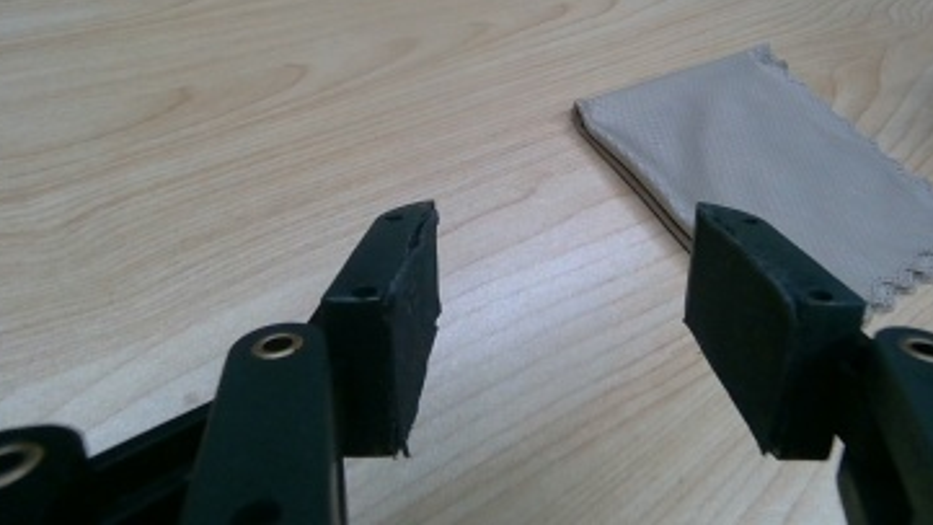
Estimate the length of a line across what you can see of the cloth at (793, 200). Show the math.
Physical size ~ 12.7 cm
Endpoints: (644, 83), (909, 291)
Size in the image = sqrt((909 - 644)**2 + (291 - 83)**2) = 337 px
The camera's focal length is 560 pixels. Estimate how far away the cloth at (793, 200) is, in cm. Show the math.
Distance from the camera = focal length * physical size / size in the image = 560 * 12.7 / 337 = 21.1 cm
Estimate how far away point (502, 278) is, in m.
0.18
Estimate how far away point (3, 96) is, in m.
0.19
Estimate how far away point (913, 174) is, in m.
0.24
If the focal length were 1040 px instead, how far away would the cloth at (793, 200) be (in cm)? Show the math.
Distance from the camera = focal length * physical size / size in the image = 1040 * 12.7 / 337 = 39.2 cm
